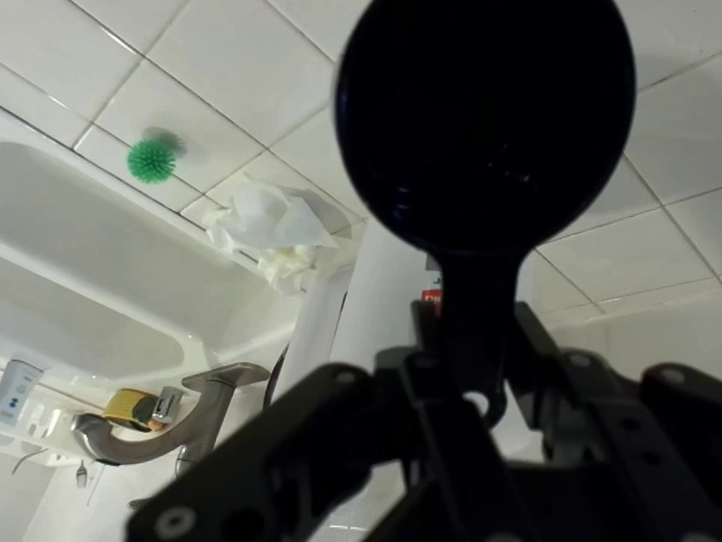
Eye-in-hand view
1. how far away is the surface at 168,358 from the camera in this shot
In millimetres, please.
1023 millimeters
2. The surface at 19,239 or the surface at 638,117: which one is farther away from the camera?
the surface at 19,239
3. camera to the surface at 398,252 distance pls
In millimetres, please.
335 millimeters
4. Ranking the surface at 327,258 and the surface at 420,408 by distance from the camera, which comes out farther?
the surface at 327,258
